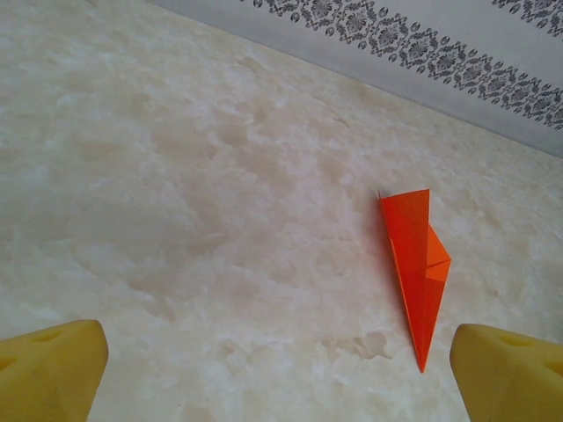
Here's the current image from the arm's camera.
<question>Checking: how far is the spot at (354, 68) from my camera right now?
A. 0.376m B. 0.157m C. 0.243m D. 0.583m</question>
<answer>D.</answer>
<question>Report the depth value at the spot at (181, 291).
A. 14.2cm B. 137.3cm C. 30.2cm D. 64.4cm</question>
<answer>C.</answer>
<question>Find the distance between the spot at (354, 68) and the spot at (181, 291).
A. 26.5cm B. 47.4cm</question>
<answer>B.</answer>
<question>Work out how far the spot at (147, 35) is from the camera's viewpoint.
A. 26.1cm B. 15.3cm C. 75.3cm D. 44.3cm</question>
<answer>D.</answer>
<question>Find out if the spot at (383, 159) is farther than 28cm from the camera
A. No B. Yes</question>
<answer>B.</answer>
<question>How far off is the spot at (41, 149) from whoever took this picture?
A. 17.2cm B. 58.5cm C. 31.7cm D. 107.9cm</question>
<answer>C.</answer>
